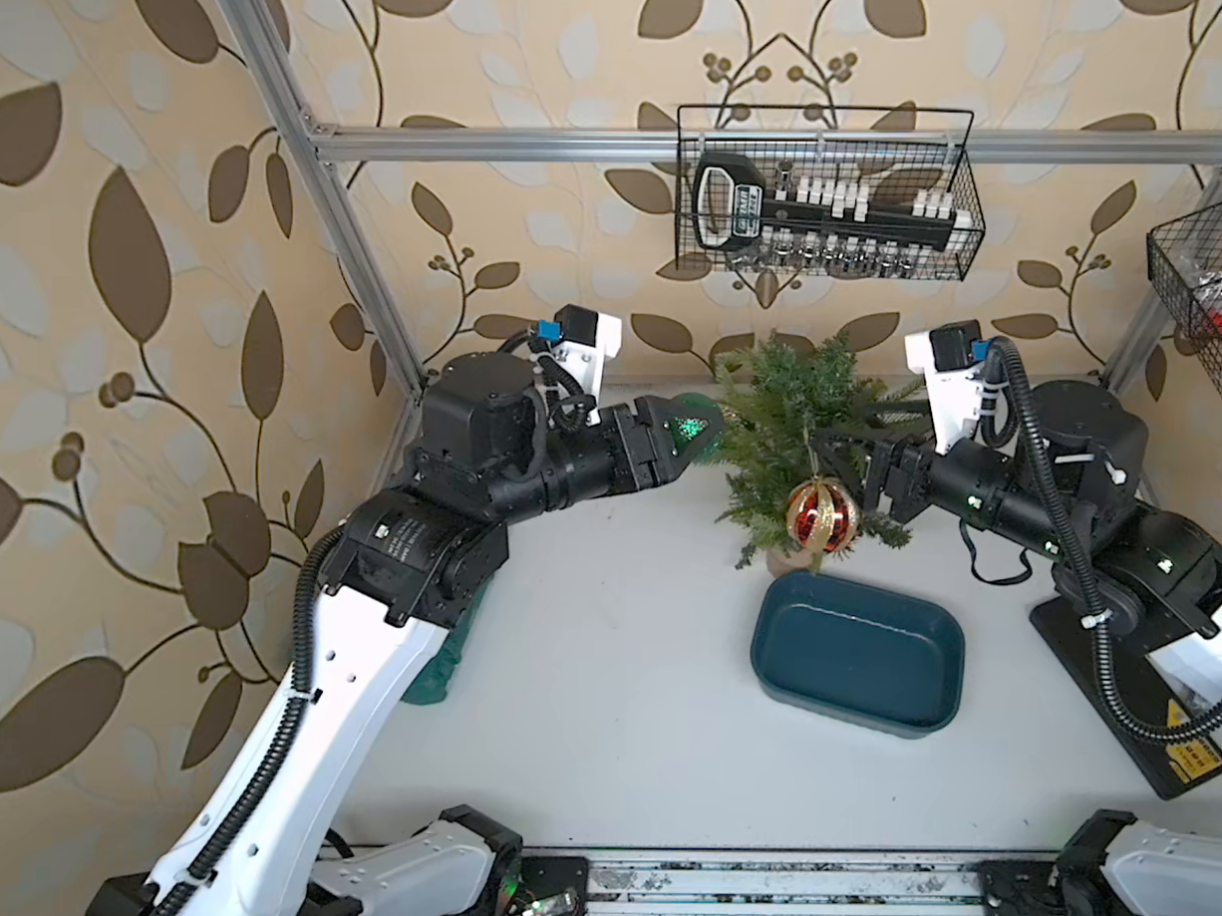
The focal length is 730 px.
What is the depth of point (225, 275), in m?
0.817
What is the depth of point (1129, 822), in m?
0.666
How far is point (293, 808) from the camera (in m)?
0.384
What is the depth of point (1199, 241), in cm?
86.6
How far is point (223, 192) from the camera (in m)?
0.809
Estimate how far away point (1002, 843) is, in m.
0.794
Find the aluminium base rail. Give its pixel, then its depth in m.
(712, 898), 0.766 m
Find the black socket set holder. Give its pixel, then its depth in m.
(831, 222), 0.852 m
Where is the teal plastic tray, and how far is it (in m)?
(858, 653), 0.928 m
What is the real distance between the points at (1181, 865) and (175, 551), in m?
0.954
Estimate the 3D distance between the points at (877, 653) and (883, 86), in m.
0.701
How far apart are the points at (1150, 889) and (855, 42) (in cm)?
89.6
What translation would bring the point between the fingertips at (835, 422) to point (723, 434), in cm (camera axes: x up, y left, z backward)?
-1.1, 9.6, 3.5
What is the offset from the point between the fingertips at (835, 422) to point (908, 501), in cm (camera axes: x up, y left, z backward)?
-6.2, -4.1, 8.0
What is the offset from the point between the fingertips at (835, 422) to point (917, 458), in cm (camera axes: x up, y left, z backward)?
-3.1, -4.2, 10.1
